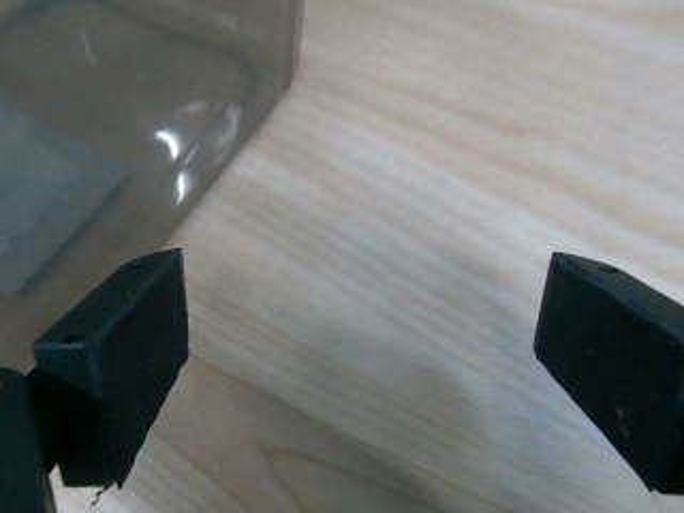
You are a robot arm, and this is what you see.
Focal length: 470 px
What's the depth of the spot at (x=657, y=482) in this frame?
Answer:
About 7 centimetres from the camera.
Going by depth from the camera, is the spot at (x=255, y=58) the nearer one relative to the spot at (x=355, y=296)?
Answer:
Nope
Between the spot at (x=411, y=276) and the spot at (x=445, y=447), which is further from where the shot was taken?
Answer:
That's the spot at (x=411, y=276).
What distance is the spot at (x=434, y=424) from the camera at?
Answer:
12 centimetres or so.
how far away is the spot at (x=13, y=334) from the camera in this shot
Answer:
The spot at (x=13, y=334) sits about 12 centimetres away.
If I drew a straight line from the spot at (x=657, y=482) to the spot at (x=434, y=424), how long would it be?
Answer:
I get 6 centimetres.
